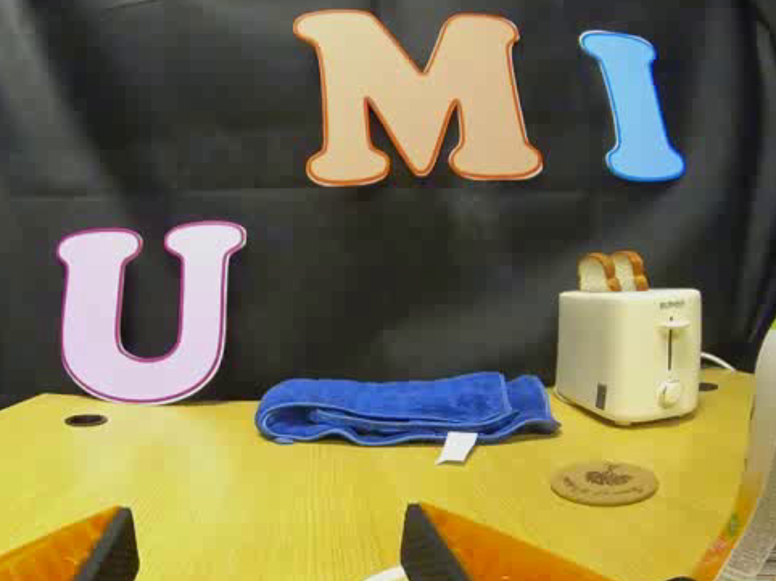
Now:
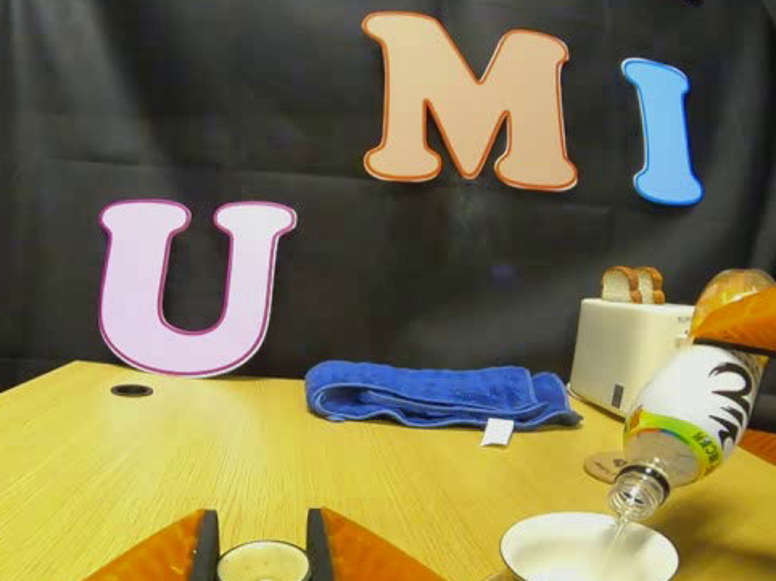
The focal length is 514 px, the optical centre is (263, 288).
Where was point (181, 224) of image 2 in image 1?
[133, 251]
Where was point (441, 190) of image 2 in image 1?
[394, 191]
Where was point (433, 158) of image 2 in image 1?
[381, 158]
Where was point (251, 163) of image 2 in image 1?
[198, 182]
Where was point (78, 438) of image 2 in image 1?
[21, 464]
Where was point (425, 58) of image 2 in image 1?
[362, 55]
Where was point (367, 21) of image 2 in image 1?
[298, 23]
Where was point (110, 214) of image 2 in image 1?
[65, 246]
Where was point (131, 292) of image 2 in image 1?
[89, 322]
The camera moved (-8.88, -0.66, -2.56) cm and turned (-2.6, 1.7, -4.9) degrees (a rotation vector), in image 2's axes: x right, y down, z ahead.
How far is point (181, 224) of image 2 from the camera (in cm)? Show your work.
Match in image 1: (133, 251)
Lens distortion: too large to triangulate
Depth ≈ 79.0 cm
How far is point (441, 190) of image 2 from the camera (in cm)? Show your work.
Match in image 1: (394, 191)
Lens distortion: too large to triangulate
Depth ≈ 74.0 cm
